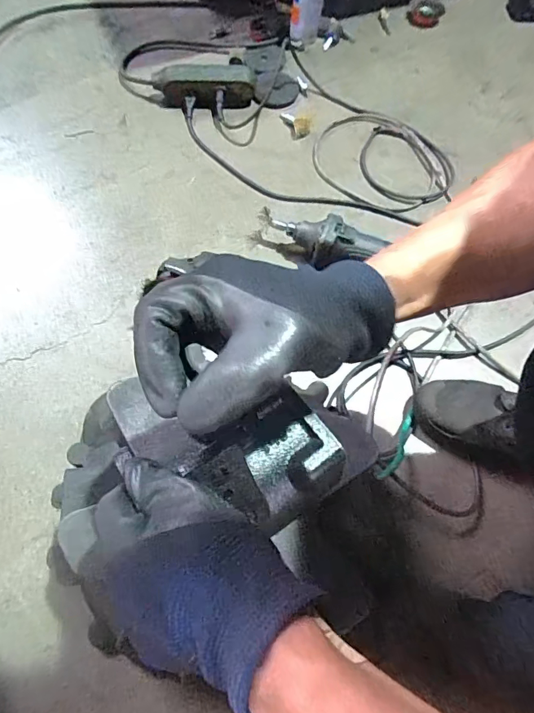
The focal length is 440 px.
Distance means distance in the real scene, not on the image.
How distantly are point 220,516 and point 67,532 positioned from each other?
0.20 metres

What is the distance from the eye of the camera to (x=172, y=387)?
220 millimetres

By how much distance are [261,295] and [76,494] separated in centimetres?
28.7

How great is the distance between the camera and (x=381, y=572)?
1.796 ft

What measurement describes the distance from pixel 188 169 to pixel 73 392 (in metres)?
0.44

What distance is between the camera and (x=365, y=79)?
2.971ft

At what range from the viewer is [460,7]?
1.02 metres

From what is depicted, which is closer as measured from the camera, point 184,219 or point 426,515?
point 426,515

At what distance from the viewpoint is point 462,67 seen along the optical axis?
94.7 cm

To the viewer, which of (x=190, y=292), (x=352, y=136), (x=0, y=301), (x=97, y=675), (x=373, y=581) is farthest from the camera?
(x=352, y=136)

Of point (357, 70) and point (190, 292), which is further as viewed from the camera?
point (357, 70)

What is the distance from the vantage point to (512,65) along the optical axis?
982mm

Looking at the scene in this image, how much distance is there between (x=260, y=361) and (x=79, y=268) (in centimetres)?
57.6

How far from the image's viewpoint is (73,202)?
0.73 metres

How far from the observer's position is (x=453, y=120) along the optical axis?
34.13 inches

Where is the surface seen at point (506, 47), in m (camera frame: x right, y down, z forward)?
(0.520, -0.673, 1.006)

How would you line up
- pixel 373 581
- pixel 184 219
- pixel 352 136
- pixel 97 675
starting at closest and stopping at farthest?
pixel 97 675
pixel 373 581
pixel 184 219
pixel 352 136

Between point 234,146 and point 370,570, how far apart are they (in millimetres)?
715

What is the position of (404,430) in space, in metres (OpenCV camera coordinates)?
(0.183, 0.100, 0.605)

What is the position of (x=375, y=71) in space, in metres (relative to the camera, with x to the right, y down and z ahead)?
(0.217, -0.575, 0.914)

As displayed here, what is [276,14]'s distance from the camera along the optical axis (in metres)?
0.97

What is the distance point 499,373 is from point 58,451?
62.5 centimetres

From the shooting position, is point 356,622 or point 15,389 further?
point 15,389
